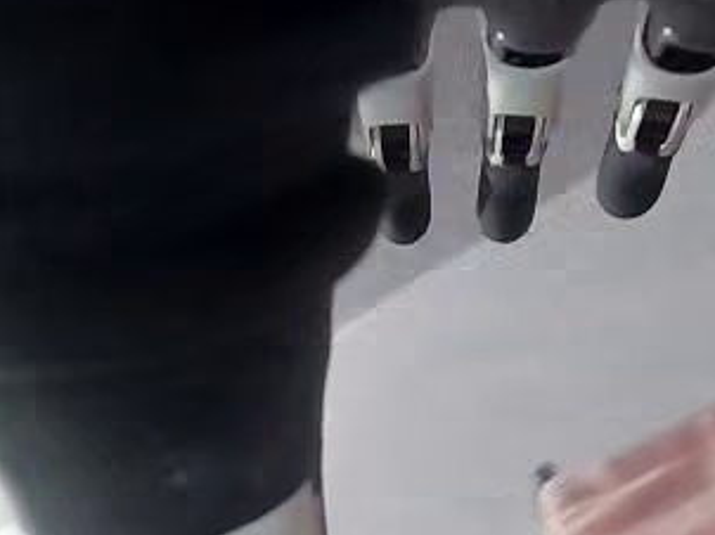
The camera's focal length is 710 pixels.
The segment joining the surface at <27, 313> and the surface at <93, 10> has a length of 3.1cm.
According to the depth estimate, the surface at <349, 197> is 8.6cm from the camera.
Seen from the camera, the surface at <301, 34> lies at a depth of 8.1cm.
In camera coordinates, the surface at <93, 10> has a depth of 7.4cm.
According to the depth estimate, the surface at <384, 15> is 8.4cm from the camera.
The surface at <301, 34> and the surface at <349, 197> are 1.7cm apart.
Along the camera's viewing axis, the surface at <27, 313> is 7.9cm out.
